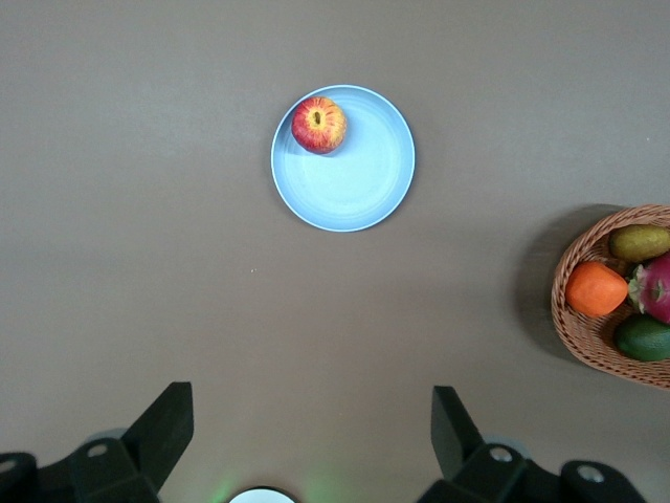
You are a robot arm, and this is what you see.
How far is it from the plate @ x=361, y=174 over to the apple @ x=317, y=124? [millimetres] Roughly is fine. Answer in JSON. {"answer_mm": 103}
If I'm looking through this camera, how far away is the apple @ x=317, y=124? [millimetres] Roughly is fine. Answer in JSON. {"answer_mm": 520}
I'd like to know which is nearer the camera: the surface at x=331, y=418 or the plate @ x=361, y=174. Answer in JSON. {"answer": "plate @ x=361, y=174"}
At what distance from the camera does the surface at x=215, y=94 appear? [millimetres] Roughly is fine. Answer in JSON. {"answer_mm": 570}
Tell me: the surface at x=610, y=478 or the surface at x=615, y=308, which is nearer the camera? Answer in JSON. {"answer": "surface at x=610, y=478"}
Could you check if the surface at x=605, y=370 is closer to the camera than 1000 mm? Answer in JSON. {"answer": true}
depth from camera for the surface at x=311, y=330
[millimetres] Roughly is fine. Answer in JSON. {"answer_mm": 642}
